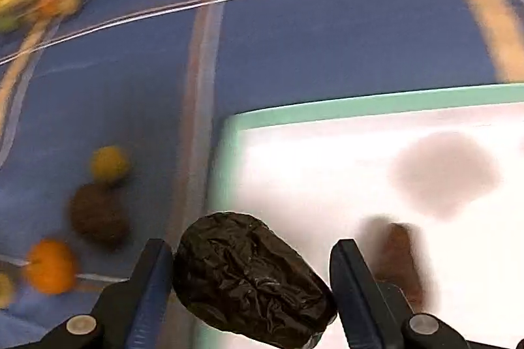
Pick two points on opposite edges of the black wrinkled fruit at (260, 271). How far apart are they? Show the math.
Real size ≈ 3.2 cm
Edge pixels: (221, 330), (283, 240)
Size in the image = √((283 − 221)² + (330 − 240)²) = 109 px
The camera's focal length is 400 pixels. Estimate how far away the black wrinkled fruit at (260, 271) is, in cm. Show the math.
Distance from the camera = focal length × real size ÷ size in the image = 400 × 3.2 ÷ 109 = 11.7 cm
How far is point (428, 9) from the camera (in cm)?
24.3
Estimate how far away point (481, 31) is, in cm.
22.0
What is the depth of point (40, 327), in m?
0.217
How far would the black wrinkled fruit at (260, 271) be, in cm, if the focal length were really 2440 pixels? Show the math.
Distance from the camera = focal length × real size ÷ size in the image = 2440 × 3.2 ÷ 109 = 71.6 cm
